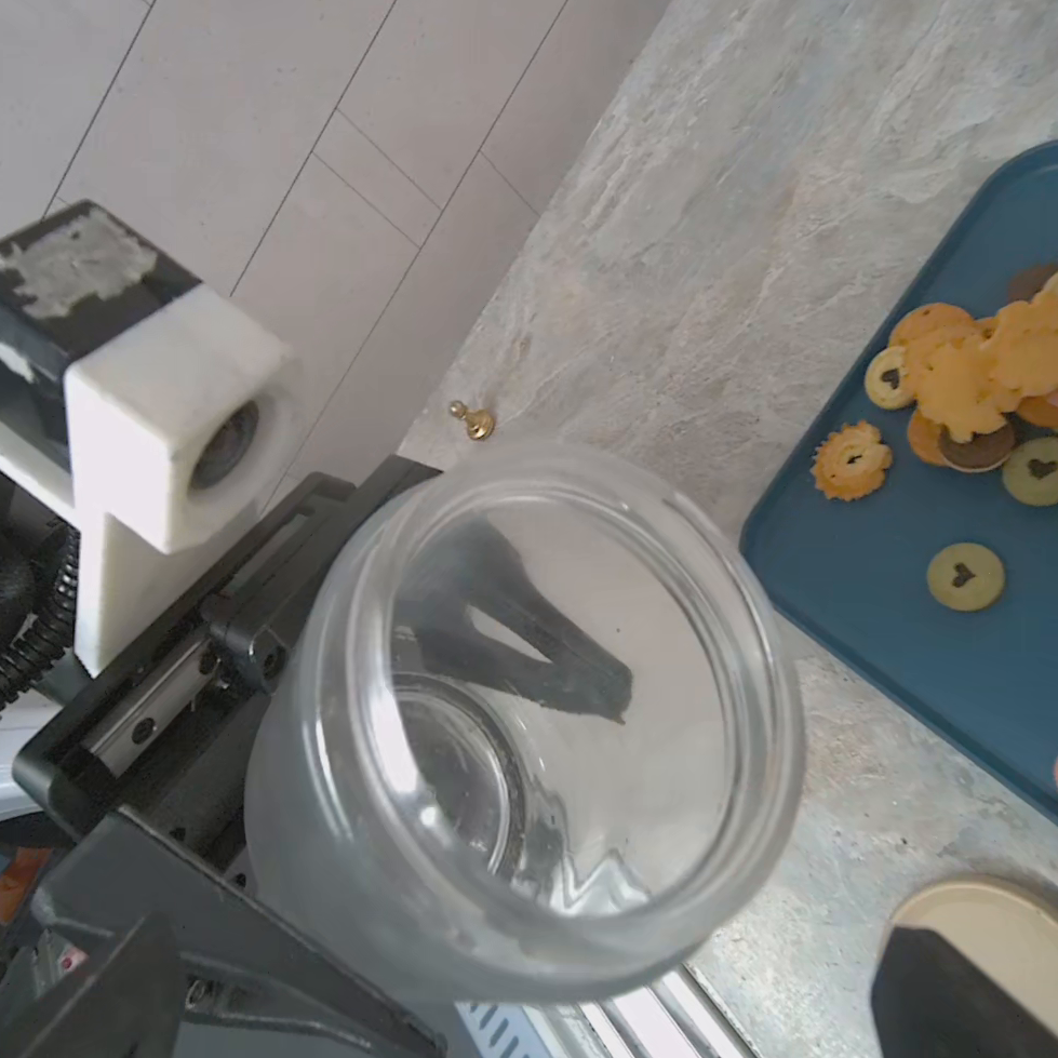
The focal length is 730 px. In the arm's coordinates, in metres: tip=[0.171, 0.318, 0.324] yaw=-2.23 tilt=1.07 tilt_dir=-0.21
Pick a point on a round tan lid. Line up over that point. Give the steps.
Round tan lid: at (1000, 925)
Going straight down, the gripper lands at: (638, 954)
Offset right in the picture: about 0.011 m
Offset up in the picture: about 0.005 m
Picture right, in the arm's axes = (cos(yaw), sin(yaw)) = (cos(-2.23), sin(-2.23)) = (-0.612, -0.790)
Picture up, in the arm's axes = (-sin(yaw), cos(yaw)) = (0.790, -0.612)
Move = offset right * picture right + offset up * picture up = 0.011 * (-0.612, -0.790) + 0.005 * (0.790, -0.612) = (-0.003, -0.012) m
Target = tip + move = (0.171, 0.318) + (-0.003, -0.012) = (0.168, 0.306) m
Distance to move = sqrt((-0.003)^2 + (-0.012)^2) = 0.012 m
Lined up already (within 0.02 m)? 0.012 < 0.02, so yes
